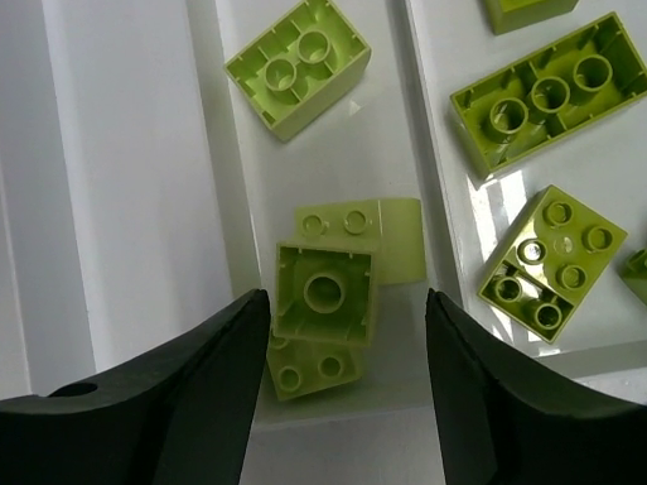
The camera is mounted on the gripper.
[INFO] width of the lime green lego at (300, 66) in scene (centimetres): 5
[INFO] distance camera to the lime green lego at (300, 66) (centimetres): 19
